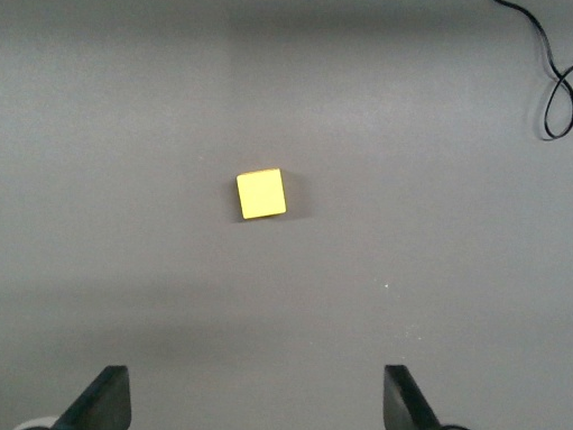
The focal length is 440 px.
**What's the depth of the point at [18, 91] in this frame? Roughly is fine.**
53 centimetres

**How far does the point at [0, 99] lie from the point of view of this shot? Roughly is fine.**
53 centimetres

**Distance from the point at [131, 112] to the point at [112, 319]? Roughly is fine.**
27 centimetres

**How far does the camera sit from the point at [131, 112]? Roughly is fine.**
53 centimetres

